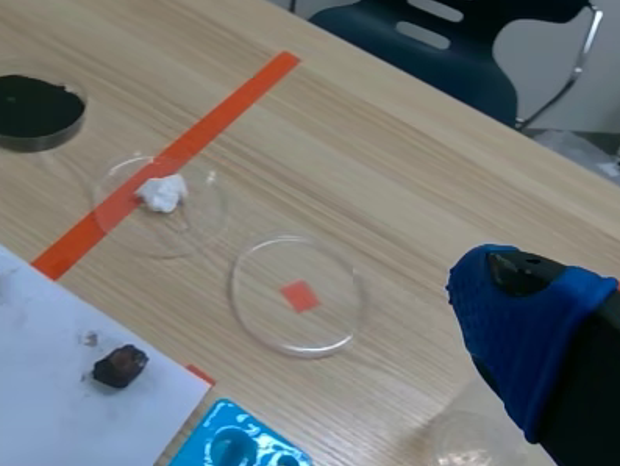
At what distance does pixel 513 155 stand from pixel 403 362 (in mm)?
262

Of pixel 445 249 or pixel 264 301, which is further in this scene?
pixel 445 249

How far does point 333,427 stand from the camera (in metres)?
0.352

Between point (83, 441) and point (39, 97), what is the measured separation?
0.267 metres

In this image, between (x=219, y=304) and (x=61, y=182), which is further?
(x=61, y=182)

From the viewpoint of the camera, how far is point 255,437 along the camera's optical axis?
0.260 m

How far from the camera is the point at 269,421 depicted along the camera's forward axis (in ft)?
1.128

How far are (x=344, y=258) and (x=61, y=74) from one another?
267 mm

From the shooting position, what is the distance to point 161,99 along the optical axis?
488 millimetres

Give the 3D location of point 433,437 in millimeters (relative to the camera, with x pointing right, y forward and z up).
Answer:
(72, 361, -120)

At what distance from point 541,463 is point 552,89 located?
1577mm

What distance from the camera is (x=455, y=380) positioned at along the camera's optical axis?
0.398 meters

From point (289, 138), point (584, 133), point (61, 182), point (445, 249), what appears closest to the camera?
point (61, 182)

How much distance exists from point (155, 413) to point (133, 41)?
33.9 cm

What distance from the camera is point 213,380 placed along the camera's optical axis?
1.146 feet

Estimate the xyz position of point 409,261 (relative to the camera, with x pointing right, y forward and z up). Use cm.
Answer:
(7.2, 45.1, -2.1)

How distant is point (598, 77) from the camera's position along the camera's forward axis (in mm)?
1709

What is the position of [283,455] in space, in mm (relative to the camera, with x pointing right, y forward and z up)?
(-11, 259, -95)

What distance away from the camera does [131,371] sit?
32.3 cm

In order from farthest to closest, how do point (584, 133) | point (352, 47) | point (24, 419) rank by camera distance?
point (584, 133)
point (352, 47)
point (24, 419)

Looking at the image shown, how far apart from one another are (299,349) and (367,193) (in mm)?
157

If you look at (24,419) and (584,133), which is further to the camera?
(584,133)

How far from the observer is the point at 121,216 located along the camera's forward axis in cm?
40.4
